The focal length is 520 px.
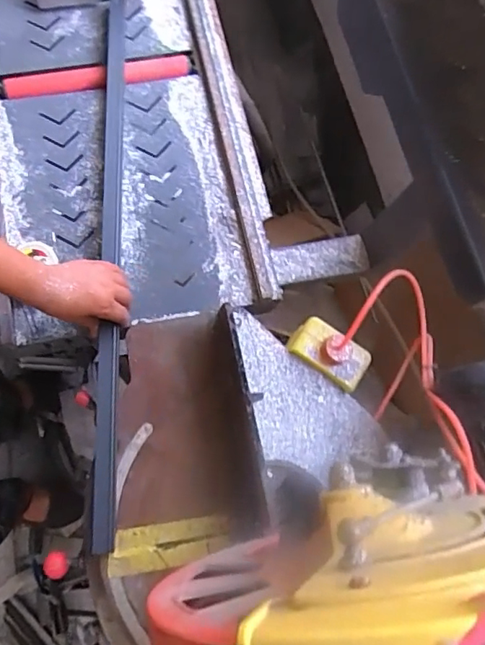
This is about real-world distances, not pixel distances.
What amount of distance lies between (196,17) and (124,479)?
0.751 meters

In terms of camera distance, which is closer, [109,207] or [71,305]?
[71,305]

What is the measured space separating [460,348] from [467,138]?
51.2 cm

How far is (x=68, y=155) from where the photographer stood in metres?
0.767

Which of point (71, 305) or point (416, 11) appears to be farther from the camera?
point (71, 305)

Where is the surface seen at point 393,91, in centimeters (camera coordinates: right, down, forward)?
(8.5, -13.3, 30.1)

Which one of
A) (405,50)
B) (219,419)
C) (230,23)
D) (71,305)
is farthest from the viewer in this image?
(230,23)

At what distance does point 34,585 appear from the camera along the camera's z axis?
122.4cm

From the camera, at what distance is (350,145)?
176.0cm

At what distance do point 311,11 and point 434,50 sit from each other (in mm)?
1323

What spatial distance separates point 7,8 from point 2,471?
1.048 m

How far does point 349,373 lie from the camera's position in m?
0.729

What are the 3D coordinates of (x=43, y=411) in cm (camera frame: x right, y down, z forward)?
(-49.9, 21.9, 127.0)

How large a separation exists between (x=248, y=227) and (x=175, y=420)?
0.971 ft

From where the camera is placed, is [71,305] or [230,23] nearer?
[71,305]

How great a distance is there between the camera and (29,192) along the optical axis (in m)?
0.744

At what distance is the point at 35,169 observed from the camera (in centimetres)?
75.6

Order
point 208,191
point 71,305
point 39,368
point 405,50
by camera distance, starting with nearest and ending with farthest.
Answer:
point 405,50, point 71,305, point 208,191, point 39,368

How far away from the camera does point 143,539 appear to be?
2.167ft

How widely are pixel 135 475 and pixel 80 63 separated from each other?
2.141 ft

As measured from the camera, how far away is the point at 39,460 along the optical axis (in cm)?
128.3

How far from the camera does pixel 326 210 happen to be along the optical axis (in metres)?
1.603

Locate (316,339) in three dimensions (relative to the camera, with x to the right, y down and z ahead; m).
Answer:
(0.096, 0.020, 0.727)
